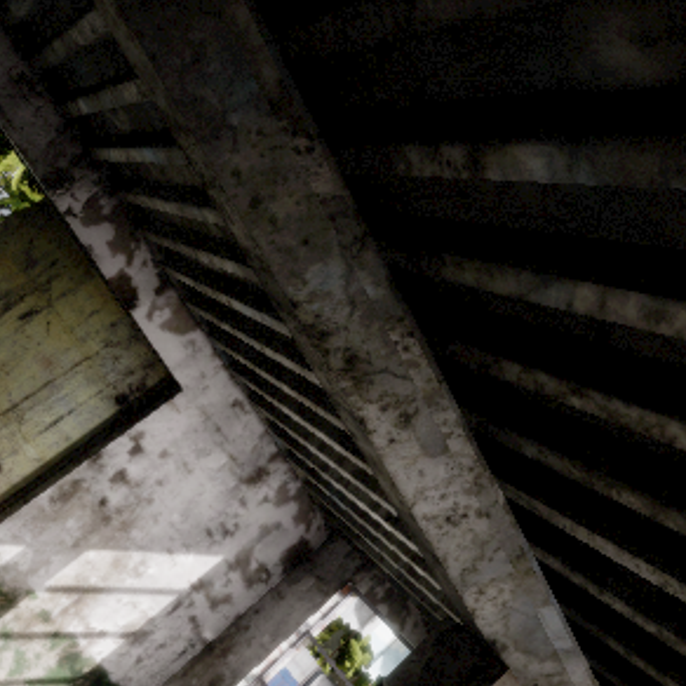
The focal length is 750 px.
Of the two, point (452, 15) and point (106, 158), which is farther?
point (106, 158)

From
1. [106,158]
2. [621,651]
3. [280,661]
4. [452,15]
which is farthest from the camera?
[280,661]

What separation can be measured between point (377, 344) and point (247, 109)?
45.8 inches

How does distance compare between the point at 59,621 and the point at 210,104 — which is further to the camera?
the point at 59,621

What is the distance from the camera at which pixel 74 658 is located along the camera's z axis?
382 inches

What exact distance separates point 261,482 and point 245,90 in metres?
8.12

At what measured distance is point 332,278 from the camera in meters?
3.21

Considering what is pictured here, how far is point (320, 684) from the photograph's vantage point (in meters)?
46.5

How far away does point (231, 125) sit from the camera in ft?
9.43

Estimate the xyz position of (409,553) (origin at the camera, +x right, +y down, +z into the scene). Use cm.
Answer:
(69, 211, 784)

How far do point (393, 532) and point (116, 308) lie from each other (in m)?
4.31

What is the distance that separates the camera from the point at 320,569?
35.1ft

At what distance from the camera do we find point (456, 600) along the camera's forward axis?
4.22 metres

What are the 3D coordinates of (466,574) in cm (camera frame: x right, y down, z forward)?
(65, 120, 402)

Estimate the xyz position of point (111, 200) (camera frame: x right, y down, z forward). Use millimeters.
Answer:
(-2652, -1657, 8650)

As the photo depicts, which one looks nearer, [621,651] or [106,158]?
[621,651]

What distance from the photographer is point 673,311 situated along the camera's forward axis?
215 centimetres

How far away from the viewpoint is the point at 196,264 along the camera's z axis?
8200mm

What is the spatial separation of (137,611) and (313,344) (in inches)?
309

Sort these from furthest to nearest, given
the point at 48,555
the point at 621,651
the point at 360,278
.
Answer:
the point at 48,555 > the point at 621,651 > the point at 360,278

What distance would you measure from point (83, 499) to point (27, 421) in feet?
3.74

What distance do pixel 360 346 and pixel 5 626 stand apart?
779 cm

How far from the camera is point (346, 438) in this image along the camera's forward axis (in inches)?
280
